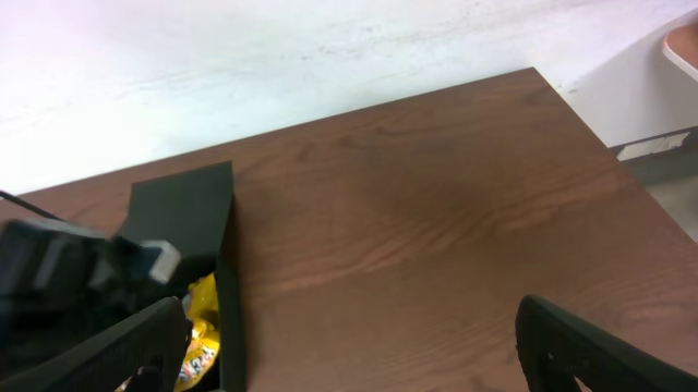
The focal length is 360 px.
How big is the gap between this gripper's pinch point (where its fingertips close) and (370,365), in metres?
0.438

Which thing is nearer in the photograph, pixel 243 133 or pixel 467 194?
pixel 467 194

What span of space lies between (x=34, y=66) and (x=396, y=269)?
2.182 ft

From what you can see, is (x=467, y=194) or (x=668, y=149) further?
(x=668, y=149)

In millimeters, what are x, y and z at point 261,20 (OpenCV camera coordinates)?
(-140, -290, 585)

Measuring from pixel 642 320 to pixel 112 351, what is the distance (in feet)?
2.062

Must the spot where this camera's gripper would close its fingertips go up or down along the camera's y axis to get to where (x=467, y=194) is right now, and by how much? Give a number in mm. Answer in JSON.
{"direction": "up", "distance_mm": 34}

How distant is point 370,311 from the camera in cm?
52.2

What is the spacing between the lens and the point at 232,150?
0.725m

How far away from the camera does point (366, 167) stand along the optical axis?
67.0 centimetres

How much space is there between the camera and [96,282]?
30.9 centimetres

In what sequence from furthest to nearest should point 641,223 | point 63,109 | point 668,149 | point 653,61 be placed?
point 668,149 → point 653,61 → point 63,109 → point 641,223

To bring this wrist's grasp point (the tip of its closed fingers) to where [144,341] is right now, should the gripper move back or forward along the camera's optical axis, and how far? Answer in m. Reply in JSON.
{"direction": "back", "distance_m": 0.017}

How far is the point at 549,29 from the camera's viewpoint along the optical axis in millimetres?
726

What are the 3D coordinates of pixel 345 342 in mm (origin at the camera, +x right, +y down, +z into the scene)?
(-1, 211, 502)

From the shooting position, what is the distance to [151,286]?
0.371 m

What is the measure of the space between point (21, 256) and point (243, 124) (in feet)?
1.678

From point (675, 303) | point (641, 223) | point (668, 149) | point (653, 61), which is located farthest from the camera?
point (668, 149)

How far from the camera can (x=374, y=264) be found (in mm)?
562

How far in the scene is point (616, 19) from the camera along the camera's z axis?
74.8 cm

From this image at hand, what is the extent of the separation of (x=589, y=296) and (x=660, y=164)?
121.7 cm

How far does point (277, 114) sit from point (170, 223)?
0.296 metres

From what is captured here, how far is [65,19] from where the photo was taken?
527 mm

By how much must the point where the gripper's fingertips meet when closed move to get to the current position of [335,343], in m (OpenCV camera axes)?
(-0.014, 0.178, 0.407)

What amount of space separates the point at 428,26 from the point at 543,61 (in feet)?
1.040

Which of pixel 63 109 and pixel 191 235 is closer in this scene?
pixel 191 235

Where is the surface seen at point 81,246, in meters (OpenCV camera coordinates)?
(-0.219, 0.044, 0.291)
